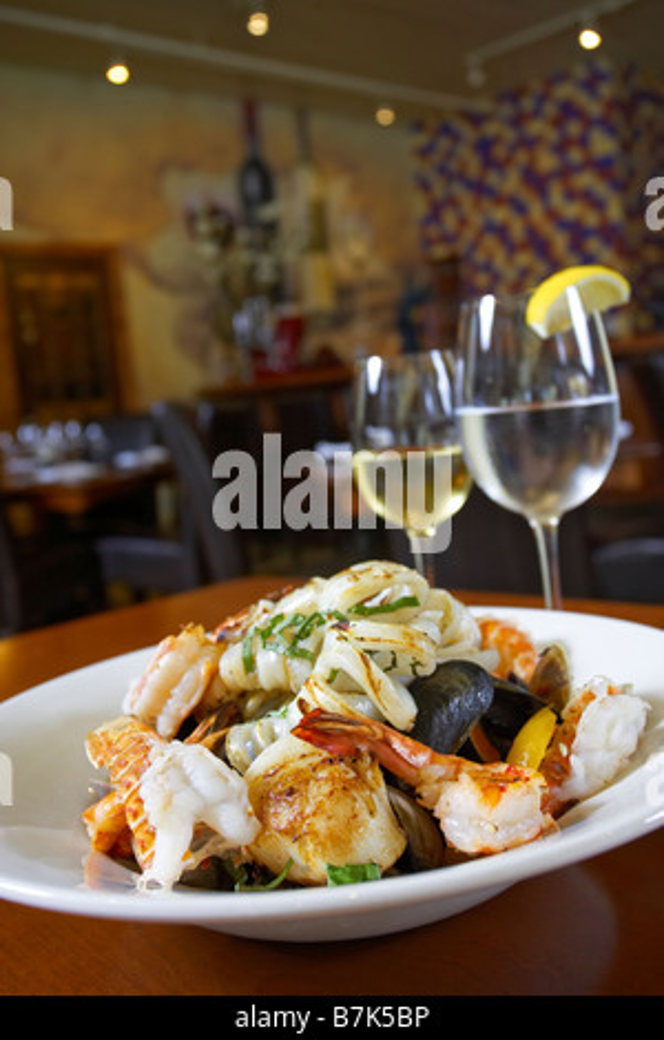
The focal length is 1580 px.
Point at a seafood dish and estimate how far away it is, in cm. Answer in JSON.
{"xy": [348, 742], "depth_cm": 61.0}
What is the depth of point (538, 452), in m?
0.913
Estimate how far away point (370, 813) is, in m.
0.601
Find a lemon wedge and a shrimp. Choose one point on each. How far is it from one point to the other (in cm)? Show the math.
Lemon wedge: at (587, 288), depth ≈ 89.8 cm
Shrimp: at (445, 784), depth ≈ 61.7 cm
Difference across the image ≈ 25.6 cm
Depth difference = 89.8 - 61.7 = 28.1 cm
Distance = √(difference across the image² + depth difference²) = √(25.6² + 28.1²) = 38.0 cm
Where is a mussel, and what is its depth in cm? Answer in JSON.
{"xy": [470, 709], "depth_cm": 63.9}
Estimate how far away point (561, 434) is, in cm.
90.7
